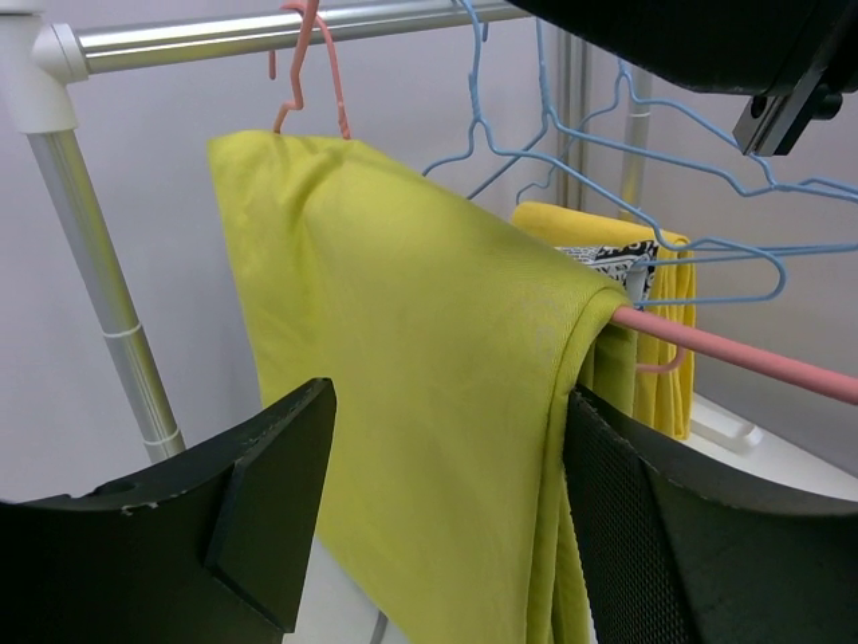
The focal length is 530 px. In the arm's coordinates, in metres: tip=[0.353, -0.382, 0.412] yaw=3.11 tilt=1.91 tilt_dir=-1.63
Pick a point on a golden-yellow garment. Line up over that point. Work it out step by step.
Golden-yellow garment: pixel (451, 328)
Spot straight below the gripper: (454, 496)
Offset right in the picture: about 0.004 m
Offset up in the picture: about 0.021 m
Picture right, in the arm's axes = (cos(yaw), sin(yaw)) = (cos(3.11), sin(3.11)) = (-1.000, 0.032)
Picture up, in the arm's axes = (-sin(yaw), cos(yaw)) = (-0.032, -1.000)
Move = offset right * picture right + offset up * picture up = 0.004 * (-1.000, 0.032) + 0.021 * (-0.032, -1.000) = (-0.005, -0.021) m
Goal = tip + move = (0.353, -0.382) + (-0.005, -0.021) = (0.348, -0.403) m
Distance to move = sqrt((-0.005)^2 + (-0.021)^2) = 0.022 m
Lined up before moving (within 0.02 m)? 0.022 >= 0.02, so no
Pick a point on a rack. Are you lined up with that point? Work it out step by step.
Rack: pixel (46, 57)
Spot straight below the gripper: (454, 496)
Offset right in the picture: about -0.177 m
Offset up in the picture: about 0.149 m
Picture right, in the arm's axes = (cos(yaw), sin(yaw)) = (cos(3.11), sin(3.11)) = (-1.000, 0.032)
Picture up, in the arm's axes = (-sin(yaw), cos(yaw)) = (-0.032, -1.000)
Move = offset right * picture right + offset up * picture up = -0.177 * (-1.000, 0.032) + 0.149 * (-0.032, -1.000) = (0.172, -0.155) m
Goal = tip + move = (0.353, -0.382) + (0.172, -0.155) = (0.525, -0.537) m
Distance to move = sqrt(0.172^2 + (-0.155)^2) = 0.232 m
Lined up (within 0.02 m)? 0.232 >= 0.02, so no
